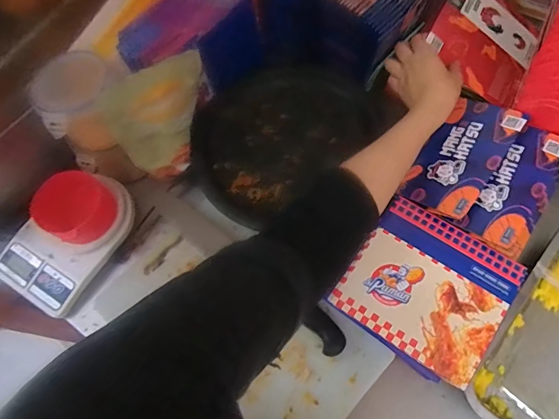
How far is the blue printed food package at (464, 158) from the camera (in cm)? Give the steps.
Endpoints: (498, 107), (444, 215)
True span ≈ 15.6 cm
Span in the image = √((498 − 444)² + (215 − 107)²) = 121 px
Focal length ≈ 420 px
Depth = focal length × true span ÷ span in the image = 420 × 15.6 ÷ 121 = 54.1 cm
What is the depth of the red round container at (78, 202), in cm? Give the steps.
Endpoints: (28, 207), (117, 207)
True span ≈ 12.2 cm
Span in the image = 117 − 28 = 89 px
Depth = focal length × true span ÷ span in the image = 420 × 12.2 ÷ 89 = 57.6 cm
